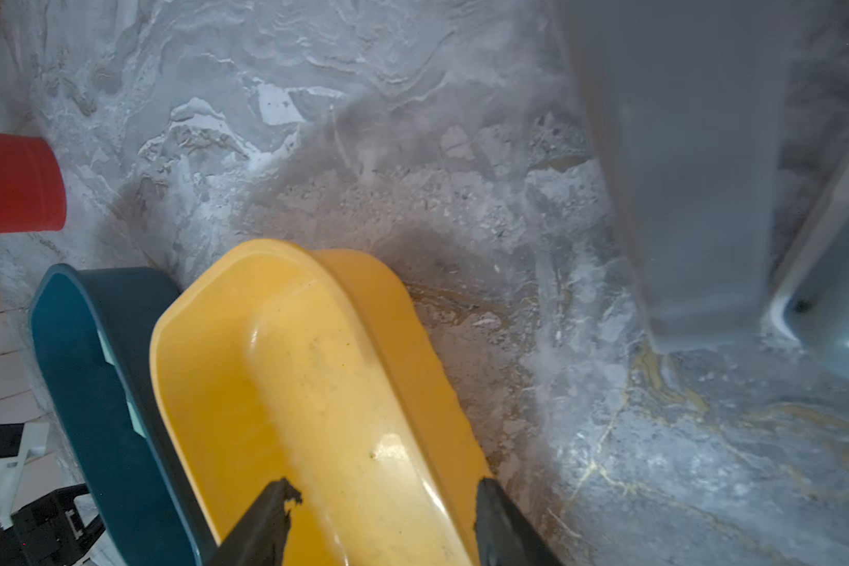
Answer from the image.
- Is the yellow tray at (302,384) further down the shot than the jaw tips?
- No.
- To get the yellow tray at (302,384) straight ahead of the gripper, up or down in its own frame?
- Down.
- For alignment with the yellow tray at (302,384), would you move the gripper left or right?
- Left.
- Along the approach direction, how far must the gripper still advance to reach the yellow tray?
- 117 mm.
